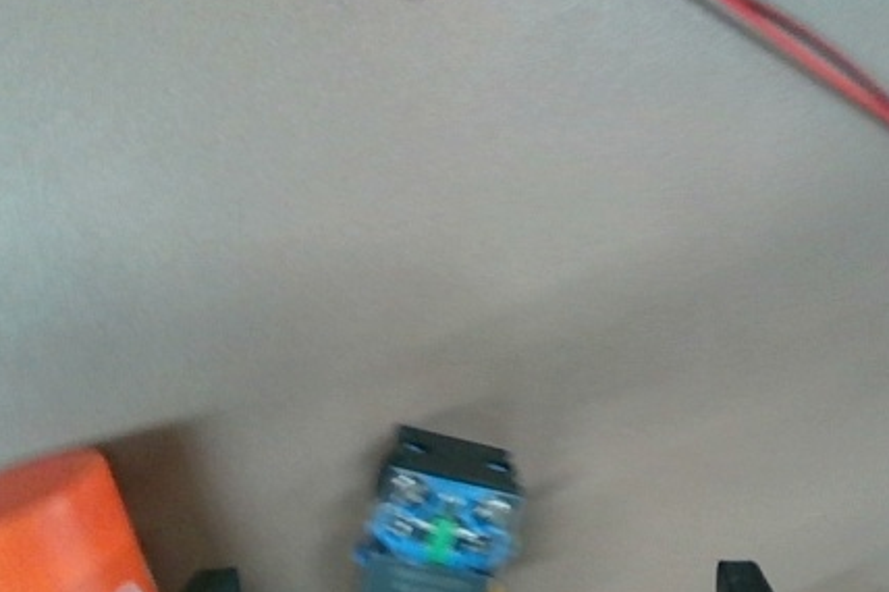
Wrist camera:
Sweeping right in the camera image, does the gripper travel toward or away from the orange cylinder seen at [19, 572]? away from
If x were measured rightward from the left edge, which of the orange cylinder seen at [19, 572] and the image centre would have the higher x, the object or the centre? the centre
